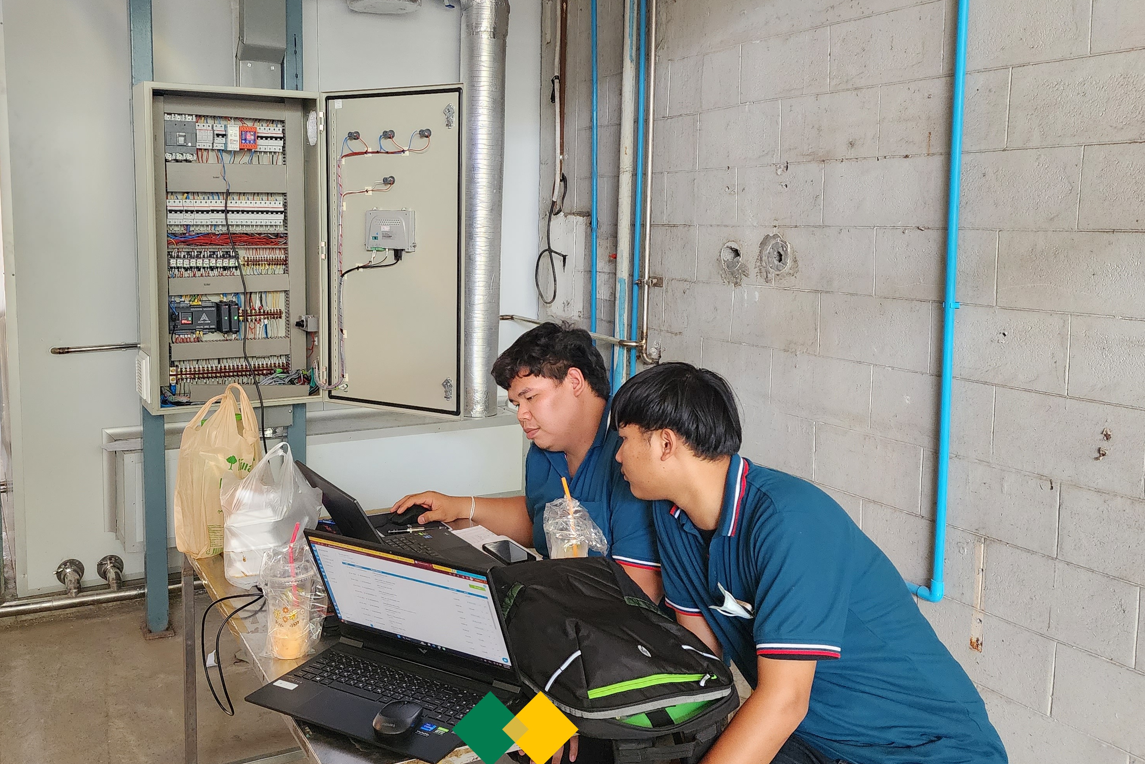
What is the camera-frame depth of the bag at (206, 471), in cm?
245.9
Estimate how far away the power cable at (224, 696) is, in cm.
207.0
